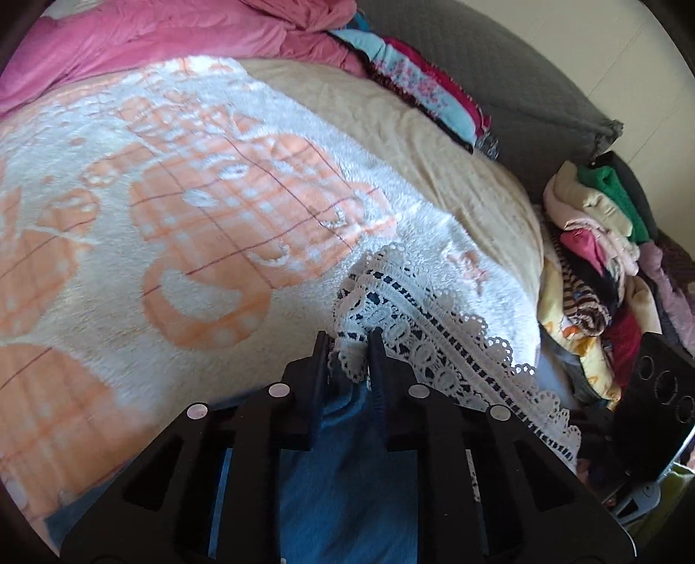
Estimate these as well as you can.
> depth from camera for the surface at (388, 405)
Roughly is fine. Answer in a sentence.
The surface at (388, 405) sits 7cm from the camera.
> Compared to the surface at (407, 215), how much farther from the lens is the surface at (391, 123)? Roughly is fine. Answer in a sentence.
The additional distance from the camera to the surface at (391, 123), beyond the surface at (407, 215), is 20cm.
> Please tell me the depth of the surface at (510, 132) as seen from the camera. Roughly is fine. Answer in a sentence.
The surface at (510, 132) has a depth from the camera of 84cm.
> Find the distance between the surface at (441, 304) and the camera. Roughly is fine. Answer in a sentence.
Along the camera's viewing axis, the surface at (441, 304) is 13cm out.
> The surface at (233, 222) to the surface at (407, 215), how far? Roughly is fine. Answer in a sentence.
The real-world distance between the surface at (233, 222) and the surface at (407, 215) is approximately 19cm.
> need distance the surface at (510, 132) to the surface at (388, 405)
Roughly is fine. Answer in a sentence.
Measured point to point, the surface at (510, 132) and the surface at (388, 405) are 119cm apart.
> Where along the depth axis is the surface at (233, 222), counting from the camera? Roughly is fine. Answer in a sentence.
Looking through the camera, the surface at (233, 222) is about 19cm away.
